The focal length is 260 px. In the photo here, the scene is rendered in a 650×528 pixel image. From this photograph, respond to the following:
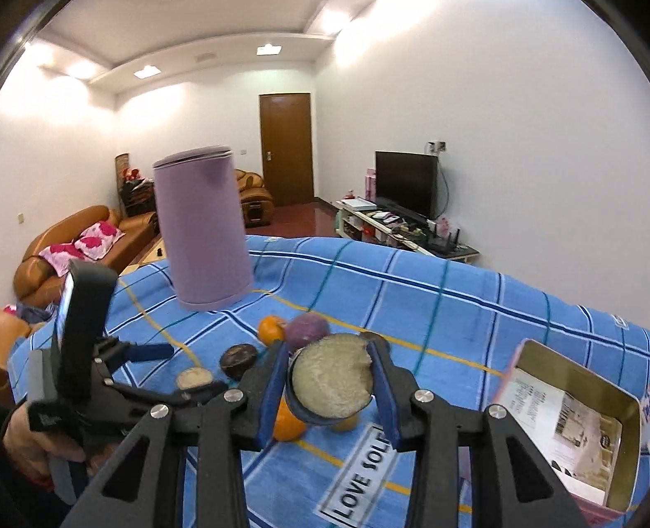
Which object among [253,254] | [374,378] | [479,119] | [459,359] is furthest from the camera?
[479,119]

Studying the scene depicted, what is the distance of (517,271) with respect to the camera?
43.63 inches

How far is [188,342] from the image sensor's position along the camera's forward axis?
256 mm

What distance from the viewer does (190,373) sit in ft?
0.642

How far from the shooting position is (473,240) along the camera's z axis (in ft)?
4.622

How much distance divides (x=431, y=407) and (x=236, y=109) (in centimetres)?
466.0

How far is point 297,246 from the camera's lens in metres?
0.418

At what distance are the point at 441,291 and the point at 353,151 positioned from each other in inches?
116.12

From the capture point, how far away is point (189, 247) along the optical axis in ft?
1.026

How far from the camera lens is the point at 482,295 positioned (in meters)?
0.273

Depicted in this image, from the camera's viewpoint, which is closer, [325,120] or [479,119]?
[479,119]

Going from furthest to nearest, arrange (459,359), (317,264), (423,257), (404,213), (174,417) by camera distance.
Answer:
(404,213)
(317,264)
(423,257)
(459,359)
(174,417)

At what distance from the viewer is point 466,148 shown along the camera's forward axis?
4.295ft

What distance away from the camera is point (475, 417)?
6.1 centimetres

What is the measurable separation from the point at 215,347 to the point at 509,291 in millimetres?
366

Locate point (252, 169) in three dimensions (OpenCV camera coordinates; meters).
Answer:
(-1.242, -1.648, 4.059)

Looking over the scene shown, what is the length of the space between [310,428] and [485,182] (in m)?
1.562

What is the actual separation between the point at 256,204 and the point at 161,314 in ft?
10.157

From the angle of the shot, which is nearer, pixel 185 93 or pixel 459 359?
pixel 459 359

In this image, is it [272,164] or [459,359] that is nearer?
[459,359]

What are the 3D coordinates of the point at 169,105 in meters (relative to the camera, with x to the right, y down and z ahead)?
(-2.624, -2.764, 3.094)

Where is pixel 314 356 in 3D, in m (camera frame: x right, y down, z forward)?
(-0.004, 0.040, 0.104)

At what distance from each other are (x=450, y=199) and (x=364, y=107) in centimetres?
158.1
